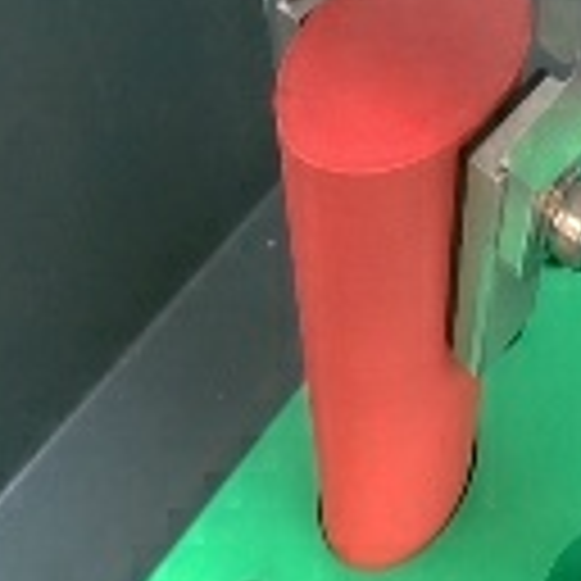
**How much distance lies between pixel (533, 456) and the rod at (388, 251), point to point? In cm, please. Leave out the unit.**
11

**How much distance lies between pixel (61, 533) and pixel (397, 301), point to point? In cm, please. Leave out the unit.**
18

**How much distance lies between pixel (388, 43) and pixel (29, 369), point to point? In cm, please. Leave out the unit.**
21

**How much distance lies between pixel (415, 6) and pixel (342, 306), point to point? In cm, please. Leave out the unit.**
4

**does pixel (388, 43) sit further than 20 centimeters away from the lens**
nope

